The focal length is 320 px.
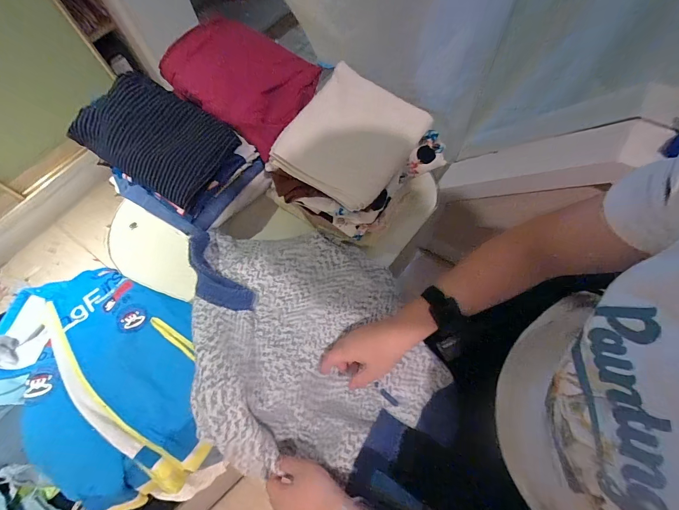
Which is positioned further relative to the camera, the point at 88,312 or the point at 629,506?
the point at 88,312

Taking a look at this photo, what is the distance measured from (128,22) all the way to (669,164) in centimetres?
148.9

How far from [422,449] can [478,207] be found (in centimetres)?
60.0

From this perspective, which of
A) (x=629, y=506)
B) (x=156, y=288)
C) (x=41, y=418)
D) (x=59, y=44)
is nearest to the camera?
(x=629, y=506)

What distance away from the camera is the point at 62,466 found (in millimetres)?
452

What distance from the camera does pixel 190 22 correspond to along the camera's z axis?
1.185 m

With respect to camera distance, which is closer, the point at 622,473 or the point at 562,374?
the point at 622,473

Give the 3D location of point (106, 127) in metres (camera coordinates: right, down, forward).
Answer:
(-0.367, -0.200, 0.496)

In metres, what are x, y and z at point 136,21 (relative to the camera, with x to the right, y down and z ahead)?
(-0.699, -0.804, 1.086)

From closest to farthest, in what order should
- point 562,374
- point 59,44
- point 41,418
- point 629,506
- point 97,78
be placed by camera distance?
point 629,506 < point 562,374 < point 41,418 < point 59,44 < point 97,78

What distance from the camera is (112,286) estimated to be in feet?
1.862

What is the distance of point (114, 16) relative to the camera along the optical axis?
1.076m

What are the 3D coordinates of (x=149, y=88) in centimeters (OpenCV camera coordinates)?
(-29.9, -26.2, 49.7)

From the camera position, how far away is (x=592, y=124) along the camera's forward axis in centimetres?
73.7

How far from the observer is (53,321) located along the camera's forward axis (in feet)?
1.772

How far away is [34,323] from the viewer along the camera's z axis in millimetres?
544

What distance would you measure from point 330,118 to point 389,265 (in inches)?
10.56

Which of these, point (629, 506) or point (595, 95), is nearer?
point (629, 506)

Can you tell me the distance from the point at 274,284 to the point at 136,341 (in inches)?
9.14

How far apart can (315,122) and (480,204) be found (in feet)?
1.723

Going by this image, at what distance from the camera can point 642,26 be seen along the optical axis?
0.566m

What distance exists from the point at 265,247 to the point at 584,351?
0.461 metres

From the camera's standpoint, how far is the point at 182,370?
50.8 centimetres
